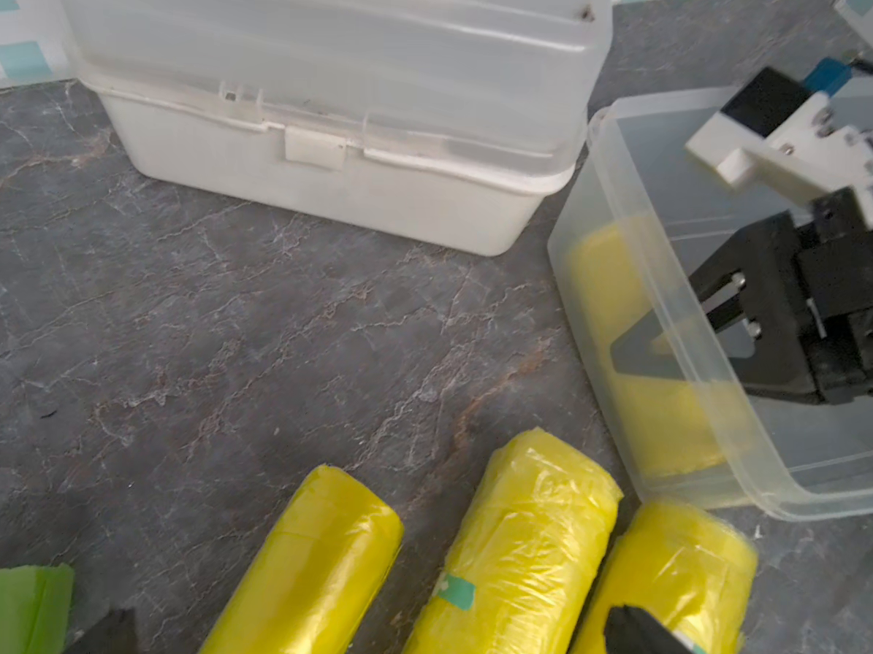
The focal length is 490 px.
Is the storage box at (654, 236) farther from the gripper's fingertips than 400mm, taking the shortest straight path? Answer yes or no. No
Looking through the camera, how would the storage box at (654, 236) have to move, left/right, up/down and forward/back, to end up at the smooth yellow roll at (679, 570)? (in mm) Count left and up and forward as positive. [-8, -135, -4]
